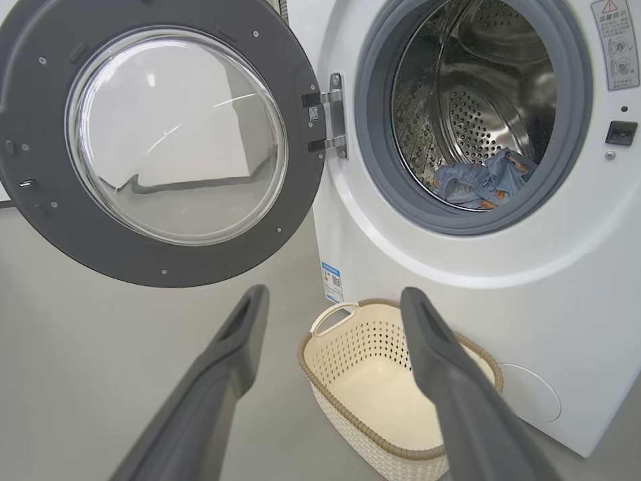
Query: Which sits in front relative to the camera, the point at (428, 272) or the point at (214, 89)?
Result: The point at (214, 89).
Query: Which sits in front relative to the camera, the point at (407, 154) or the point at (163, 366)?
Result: The point at (407, 154).
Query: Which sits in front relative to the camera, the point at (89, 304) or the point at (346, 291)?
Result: The point at (346, 291).
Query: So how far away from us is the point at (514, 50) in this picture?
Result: 0.597 meters.
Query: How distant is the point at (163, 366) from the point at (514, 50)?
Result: 0.929 meters.
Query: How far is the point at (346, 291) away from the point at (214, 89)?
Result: 0.480 meters.
